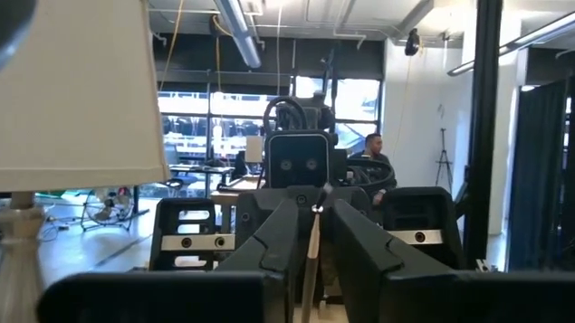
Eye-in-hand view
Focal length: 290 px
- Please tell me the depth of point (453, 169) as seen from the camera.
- about 4.236 metres
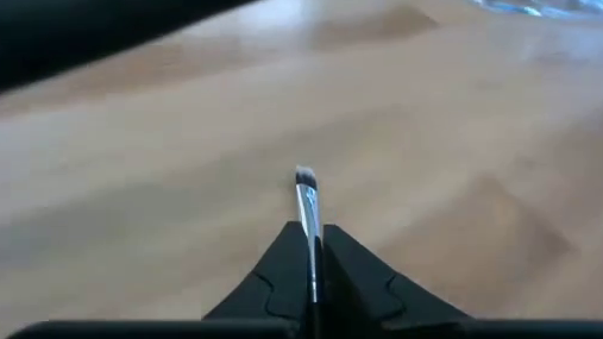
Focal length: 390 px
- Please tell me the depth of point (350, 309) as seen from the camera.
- about 0.073 metres
